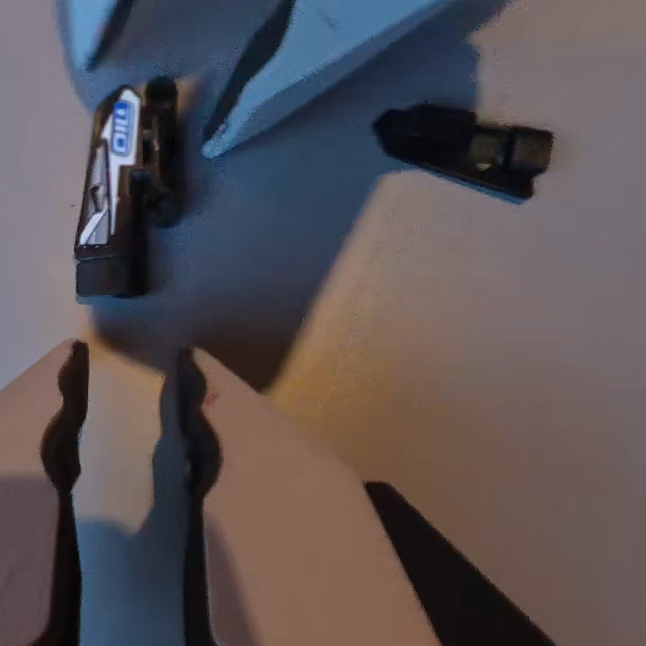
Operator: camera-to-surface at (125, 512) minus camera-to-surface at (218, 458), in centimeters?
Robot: approx. 4.8 centimeters
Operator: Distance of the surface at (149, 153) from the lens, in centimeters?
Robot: approx. 14.9 centimeters
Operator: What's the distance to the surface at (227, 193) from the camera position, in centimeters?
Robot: approx. 16.3 centimeters
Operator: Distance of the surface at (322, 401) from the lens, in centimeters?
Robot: approx. 16.2 centimeters
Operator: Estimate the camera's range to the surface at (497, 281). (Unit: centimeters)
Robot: approx. 17.7 centimeters
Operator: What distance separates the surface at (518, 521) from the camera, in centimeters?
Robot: approx. 17.0 centimeters
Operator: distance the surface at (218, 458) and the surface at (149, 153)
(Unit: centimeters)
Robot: approx. 8.1 centimeters
